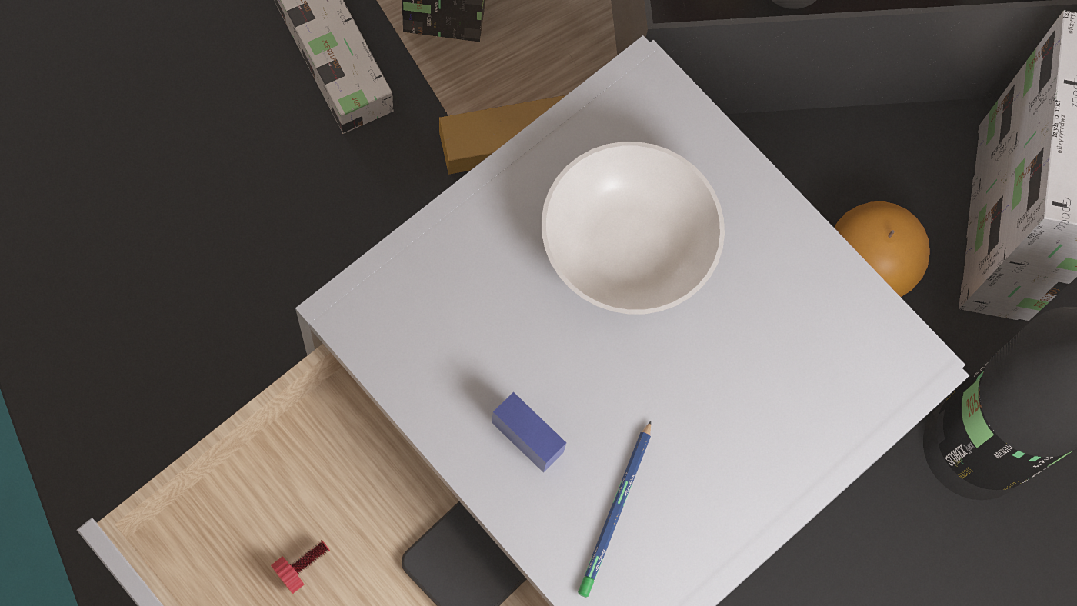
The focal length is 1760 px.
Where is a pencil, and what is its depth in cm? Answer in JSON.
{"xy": [615, 512], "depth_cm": 111.4}
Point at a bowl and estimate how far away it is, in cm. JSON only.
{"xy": [632, 228], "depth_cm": 117.6}
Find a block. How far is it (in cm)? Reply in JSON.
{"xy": [528, 431], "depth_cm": 110.5}
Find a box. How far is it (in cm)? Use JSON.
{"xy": [1026, 186], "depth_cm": 130.8}
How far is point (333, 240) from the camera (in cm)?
143.7
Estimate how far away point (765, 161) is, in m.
1.201
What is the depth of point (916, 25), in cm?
135.9
